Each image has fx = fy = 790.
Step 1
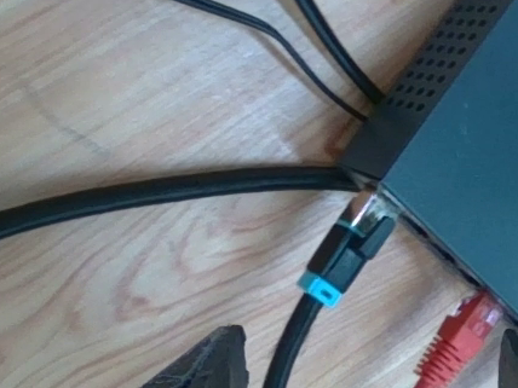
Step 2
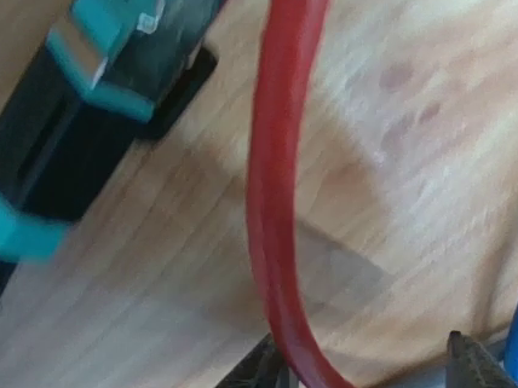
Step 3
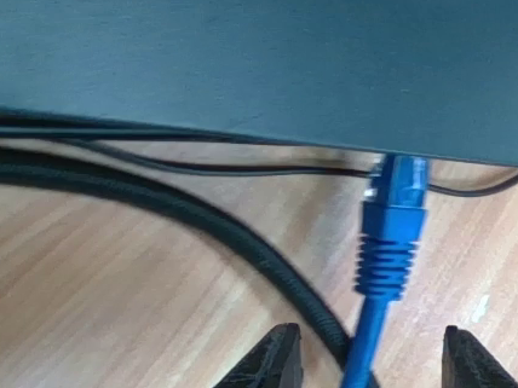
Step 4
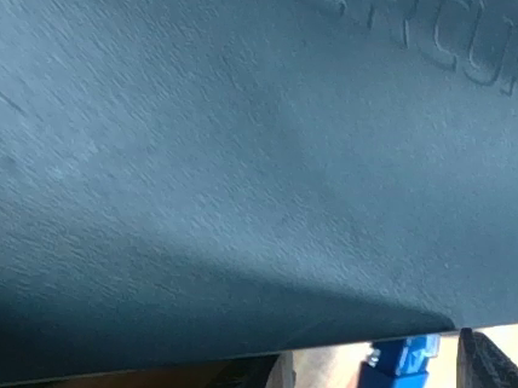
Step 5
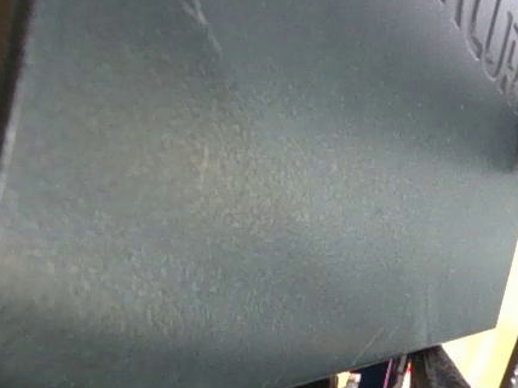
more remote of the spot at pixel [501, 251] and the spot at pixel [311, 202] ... the spot at pixel [501, 251]
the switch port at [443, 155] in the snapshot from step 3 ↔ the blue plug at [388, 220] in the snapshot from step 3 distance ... 19 mm
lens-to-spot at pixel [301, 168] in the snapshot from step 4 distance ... 104 mm
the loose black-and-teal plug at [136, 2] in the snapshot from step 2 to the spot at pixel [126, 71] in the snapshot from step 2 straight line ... 7 mm
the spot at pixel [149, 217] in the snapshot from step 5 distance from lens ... 63 mm
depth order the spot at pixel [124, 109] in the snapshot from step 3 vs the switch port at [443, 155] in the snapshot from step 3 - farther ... the switch port at [443, 155] in the snapshot from step 3
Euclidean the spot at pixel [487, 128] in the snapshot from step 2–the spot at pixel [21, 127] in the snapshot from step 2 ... 76 mm
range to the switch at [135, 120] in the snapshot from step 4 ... 83 mm
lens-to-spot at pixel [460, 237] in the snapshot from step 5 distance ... 140 mm
